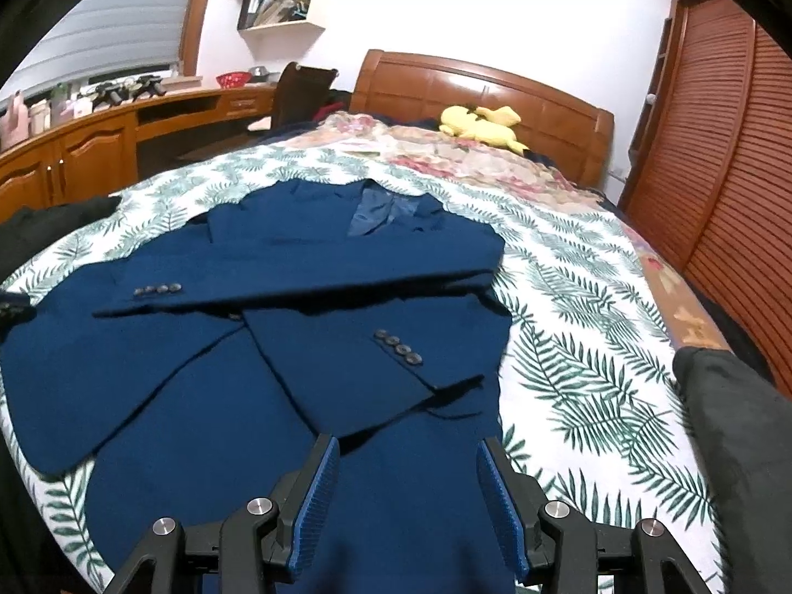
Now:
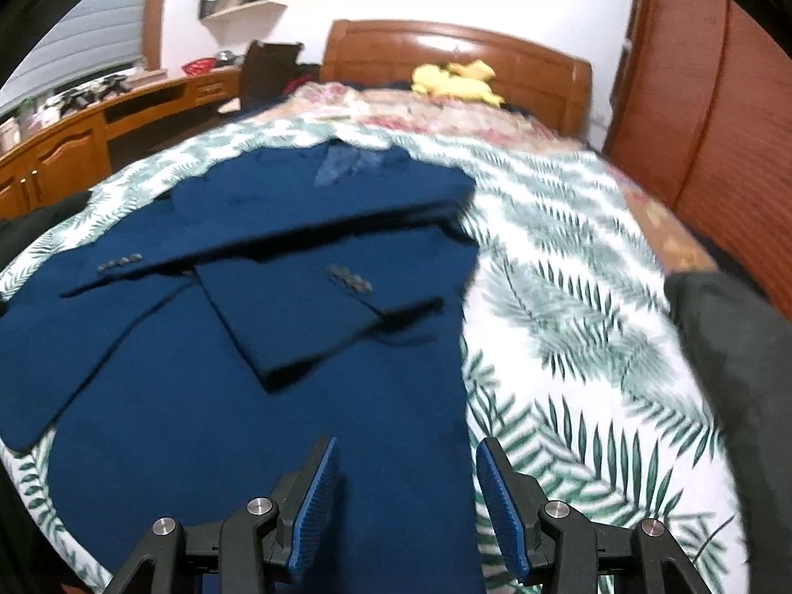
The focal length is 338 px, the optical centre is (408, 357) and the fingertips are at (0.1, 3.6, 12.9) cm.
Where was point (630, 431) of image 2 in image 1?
[634, 499]
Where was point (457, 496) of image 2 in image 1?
[486, 543]
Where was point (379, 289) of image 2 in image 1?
[428, 361]
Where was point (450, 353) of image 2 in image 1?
[490, 427]
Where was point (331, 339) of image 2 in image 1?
[386, 409]
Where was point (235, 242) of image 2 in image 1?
[280, 292]
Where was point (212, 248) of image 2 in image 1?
[258, 295]
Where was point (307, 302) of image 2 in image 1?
[361, 369]
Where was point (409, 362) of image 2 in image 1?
[458, 437]
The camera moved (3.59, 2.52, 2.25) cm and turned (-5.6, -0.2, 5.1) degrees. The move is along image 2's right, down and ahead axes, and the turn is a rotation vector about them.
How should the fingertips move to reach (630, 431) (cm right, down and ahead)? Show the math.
Same point in image 1: (634, 499)
Lens distortion: too large to triangulate
Depth by eye: about 19.2 cm
Right of the camera: about 15.3 cm
Down from the camera: about 5.1 cm
From the fingertips = (right, down, depth) - fingertips = (15.3, 5.1, 19.2) - (0.1, 3.6, 12.9) = (15.2, 1.5, 6.3) cm
Between the fingers? no
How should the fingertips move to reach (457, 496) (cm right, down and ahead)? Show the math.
Same point in image 1: (486, 543)
Lens distortion: too large to triangulate
Depth by eye: about 13.9 cm
Right of the camera: about 2.2 cm
Down from the camera: about 6.1 cm
From the fingertips = (right, down, depth) - fingertips = (2.2, 6.1, 13.9) - (0.1, 3.6, 12.9) = (2.1, 2.5, 1.0) cm
Between the fingers? no
